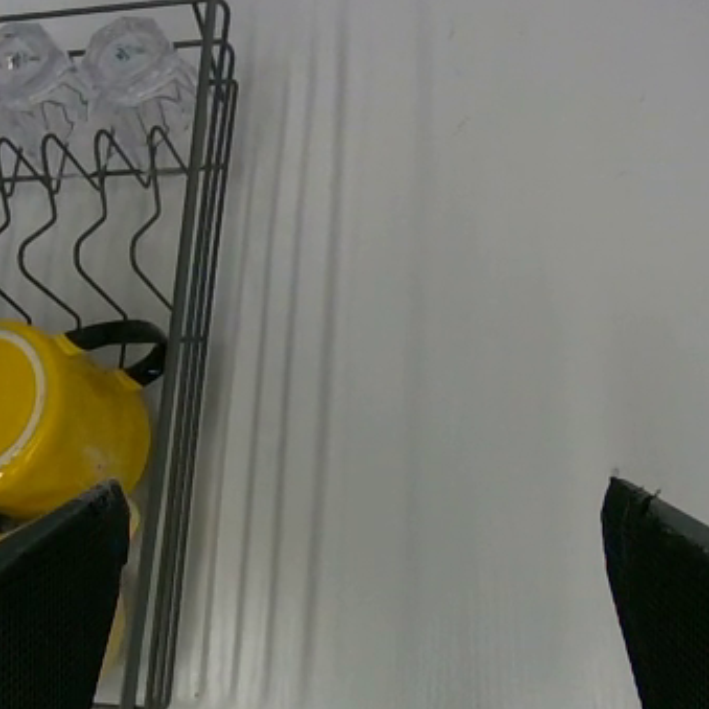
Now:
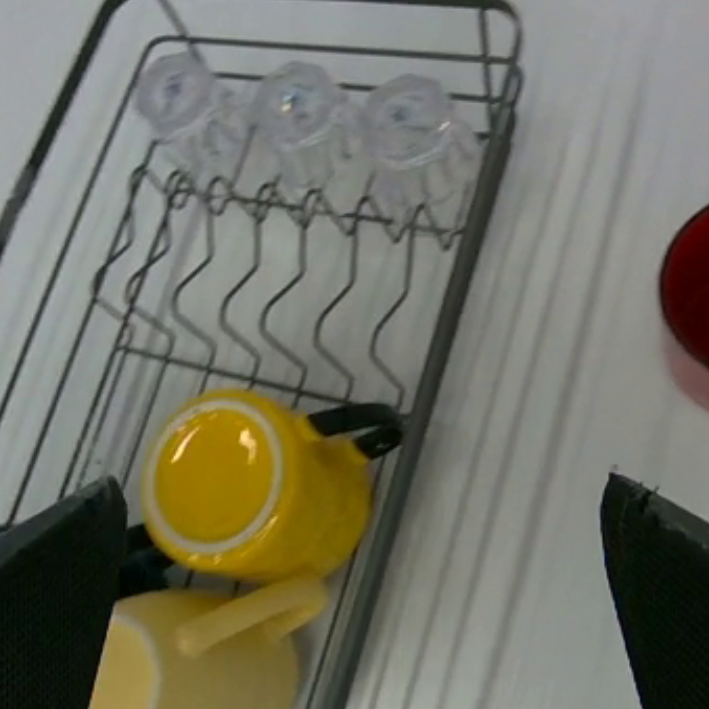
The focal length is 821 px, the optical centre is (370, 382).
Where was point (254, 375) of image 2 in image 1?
hidden
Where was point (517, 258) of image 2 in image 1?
[263, 184]
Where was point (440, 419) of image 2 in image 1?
[220, 340]
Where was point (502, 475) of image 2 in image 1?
[288, 374]
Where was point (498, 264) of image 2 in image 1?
[247, 193]
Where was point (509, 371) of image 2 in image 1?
[275, 282]
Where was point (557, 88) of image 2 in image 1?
[270, 36]
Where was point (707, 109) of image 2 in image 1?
[401, 31]
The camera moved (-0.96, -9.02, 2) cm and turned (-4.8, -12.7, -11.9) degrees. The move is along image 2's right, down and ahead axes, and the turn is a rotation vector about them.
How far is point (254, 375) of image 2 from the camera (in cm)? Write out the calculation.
In image 1: hidden, so can't triangulate
Estimated depth ≈ 49.2 cm
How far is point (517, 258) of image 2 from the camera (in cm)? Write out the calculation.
In image 1: (263, 184)
Lens distortion: small
Corrected for the turn = (263, 184) rotated by (4.8, 12.7, 11.9) degrees = (496, 110)
Shift in y = 110 − 258 = -148 px
Pixels from centre = 110 − 382 = -272 px
Depth = (focal length × move down − pixels from centre × move ahead) / shift = (821 × (-9.02) − (-272) × 2) / (-148) = (-7405.42 − (-544)) / (-148) = -6861.42 / (-148) = 46.4 cm
